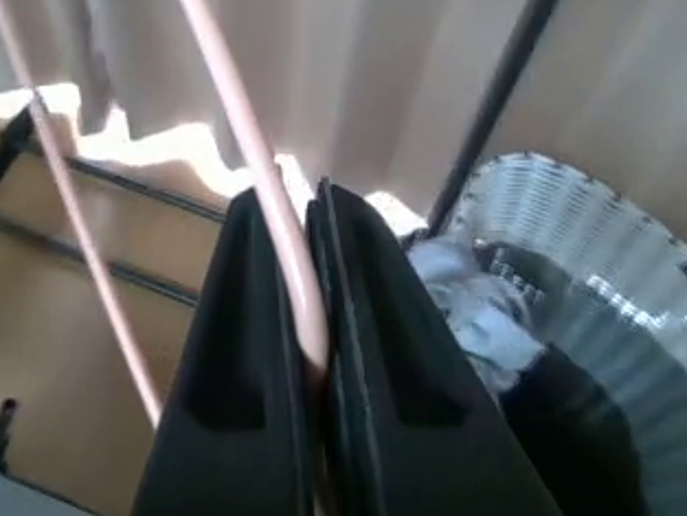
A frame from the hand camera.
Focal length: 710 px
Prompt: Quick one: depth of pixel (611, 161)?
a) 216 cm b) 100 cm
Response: b) 100 cm

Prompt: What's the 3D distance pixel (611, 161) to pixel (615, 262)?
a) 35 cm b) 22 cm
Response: b) 22 cm

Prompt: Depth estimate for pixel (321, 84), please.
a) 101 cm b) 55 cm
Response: a) 101 cm

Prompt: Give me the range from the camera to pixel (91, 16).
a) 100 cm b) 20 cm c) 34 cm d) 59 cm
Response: a) 100 cm

